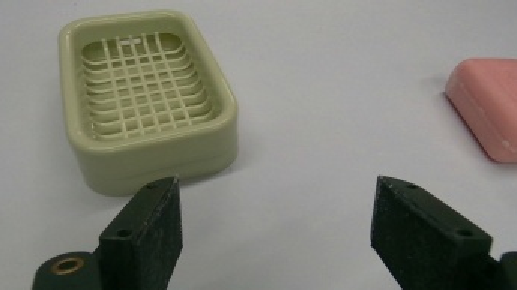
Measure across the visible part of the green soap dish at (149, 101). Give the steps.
True size ≈ 8.3 cm
Edges: (65, 111), (231, 90)
Apparent size = √((231 - 65)² + (111 - 90)²) = 167 px
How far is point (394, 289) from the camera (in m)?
0.149
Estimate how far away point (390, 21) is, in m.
0.301
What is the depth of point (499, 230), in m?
0.172
